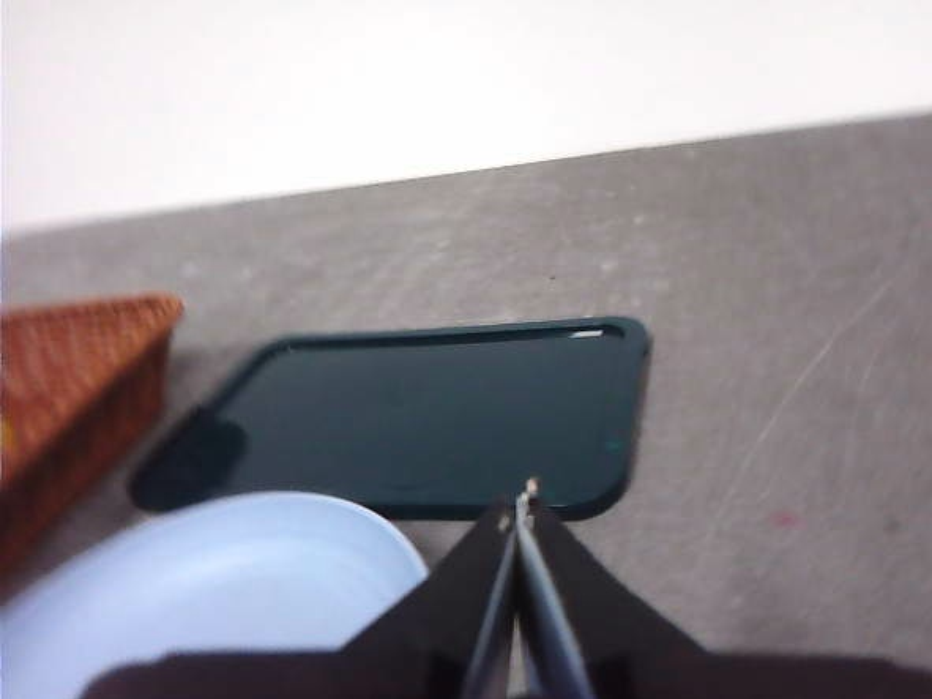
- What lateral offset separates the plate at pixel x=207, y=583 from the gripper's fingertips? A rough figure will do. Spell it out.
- Left: one hundred thirty-six millimetres.
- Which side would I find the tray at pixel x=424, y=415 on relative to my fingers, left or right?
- Left.
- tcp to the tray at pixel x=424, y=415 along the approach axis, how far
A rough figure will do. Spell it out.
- Two hundred forty-two millimetres.
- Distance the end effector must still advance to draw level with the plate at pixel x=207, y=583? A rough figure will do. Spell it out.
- One hundred fifty-four millimetres.
